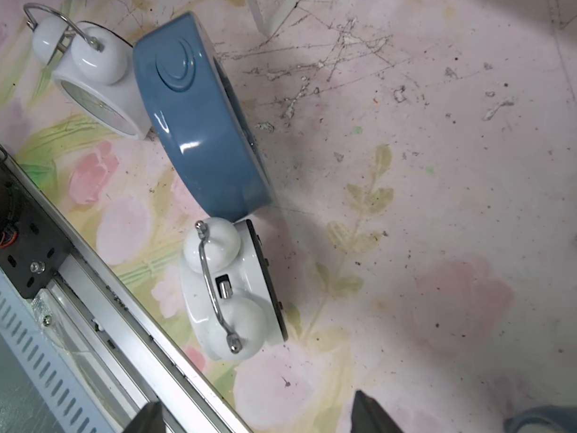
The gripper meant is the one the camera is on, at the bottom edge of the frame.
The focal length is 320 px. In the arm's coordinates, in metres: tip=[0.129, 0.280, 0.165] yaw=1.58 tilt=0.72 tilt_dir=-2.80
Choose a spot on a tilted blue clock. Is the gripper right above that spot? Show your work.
Tilted blue clock: pixel (204, 121)
Where the gripper would land: (313, 352)
Offset right in the picture ≈ -0.038 m
Offset up in the picture ≈ 0.116 m
Picture right, in the arm's axes = (cos(yaw), sin(yaw)) = (cos(1.58), sin(1.58)) = (-0.009, 1.000)
Picture up, in the arm's axes = (-sin(yaw), cos(yaw)) = (-1.000, -0.009)
Move = offset right × picture right + offset up × picture up = -0.038 × (-0.009, 1.000) + 0.116 × (-1.000, -0.009) = (-0.116, -0.039) m
Target = tip + move = (0.129, 0.280) + (-0.116, -0.039) = (0.013, 0.241) m
Distance to move = √((-0.116)² + (-0.039)²) = 0.122 m
Lined up (within 0.02 m)? 0.122 ≥ 0.02, so no
